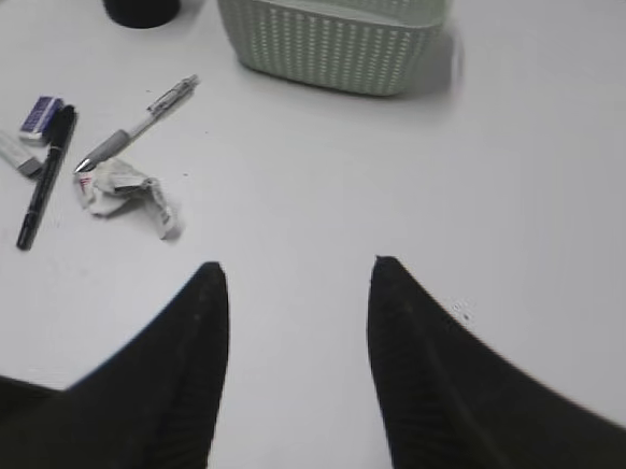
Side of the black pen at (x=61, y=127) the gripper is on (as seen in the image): right
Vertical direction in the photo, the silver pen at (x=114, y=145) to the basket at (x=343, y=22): up.
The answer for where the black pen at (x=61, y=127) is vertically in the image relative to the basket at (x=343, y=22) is down.
